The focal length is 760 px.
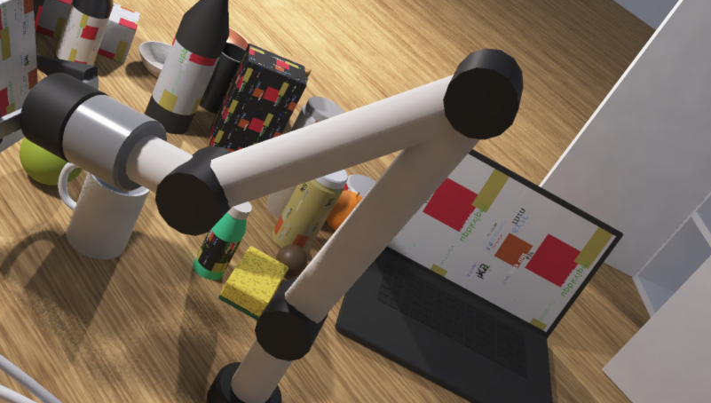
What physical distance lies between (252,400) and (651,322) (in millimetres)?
729

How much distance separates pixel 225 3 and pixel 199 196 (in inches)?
23.08

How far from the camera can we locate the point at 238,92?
1216 millimetres

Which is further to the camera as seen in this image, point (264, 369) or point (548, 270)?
point (548, 270)

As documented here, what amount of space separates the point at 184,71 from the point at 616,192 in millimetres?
920

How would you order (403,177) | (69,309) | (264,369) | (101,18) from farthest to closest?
(101,18)
(69,309)
(264,369)
(403,177)

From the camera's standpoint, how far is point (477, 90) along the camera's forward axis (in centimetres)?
61.0

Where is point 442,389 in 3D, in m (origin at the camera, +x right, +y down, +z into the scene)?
(0.123, 0.265, 1.066)

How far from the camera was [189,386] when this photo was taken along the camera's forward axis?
0.857 meters

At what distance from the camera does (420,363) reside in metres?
1.067

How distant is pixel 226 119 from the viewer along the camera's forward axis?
1.242 metres

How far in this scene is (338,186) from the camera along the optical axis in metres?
1.083

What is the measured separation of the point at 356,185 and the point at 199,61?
347 mm

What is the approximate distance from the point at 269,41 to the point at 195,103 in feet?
1.835

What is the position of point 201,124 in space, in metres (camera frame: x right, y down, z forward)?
(-0.267, -0.134, 1.316)

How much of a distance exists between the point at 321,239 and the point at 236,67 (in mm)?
349

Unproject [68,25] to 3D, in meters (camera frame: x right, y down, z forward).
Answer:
(-0.457, -0.281, 1.205)

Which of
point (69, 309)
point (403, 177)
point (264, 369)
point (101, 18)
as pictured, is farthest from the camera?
point (101, 18)

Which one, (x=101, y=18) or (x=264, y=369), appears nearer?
(x=264, y=369)

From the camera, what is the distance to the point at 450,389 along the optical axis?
1.066 m

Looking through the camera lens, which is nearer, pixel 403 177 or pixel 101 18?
pixel 403 177

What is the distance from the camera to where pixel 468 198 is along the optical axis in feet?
3.986

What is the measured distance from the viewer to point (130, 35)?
1322mm
